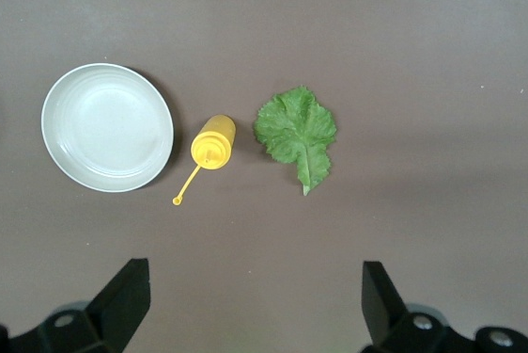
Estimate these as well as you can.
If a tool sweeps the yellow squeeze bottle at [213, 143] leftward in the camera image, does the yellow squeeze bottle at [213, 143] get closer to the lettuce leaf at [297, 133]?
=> no
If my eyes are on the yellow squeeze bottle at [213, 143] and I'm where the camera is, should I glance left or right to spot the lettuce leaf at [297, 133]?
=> right
